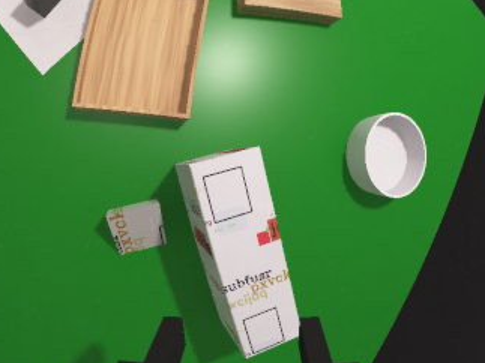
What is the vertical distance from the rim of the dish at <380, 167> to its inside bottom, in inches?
1.2
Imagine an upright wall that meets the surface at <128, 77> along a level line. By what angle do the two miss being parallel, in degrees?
90
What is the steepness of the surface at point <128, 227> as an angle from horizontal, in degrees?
40
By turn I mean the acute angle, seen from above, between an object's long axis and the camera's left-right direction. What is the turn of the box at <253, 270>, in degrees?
76
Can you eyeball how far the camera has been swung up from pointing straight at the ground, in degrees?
18
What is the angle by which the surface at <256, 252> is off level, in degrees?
0
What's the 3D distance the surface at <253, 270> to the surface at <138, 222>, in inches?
4.2
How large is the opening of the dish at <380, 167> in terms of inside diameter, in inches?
3.6
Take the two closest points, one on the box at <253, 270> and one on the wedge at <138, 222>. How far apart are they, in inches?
1.0
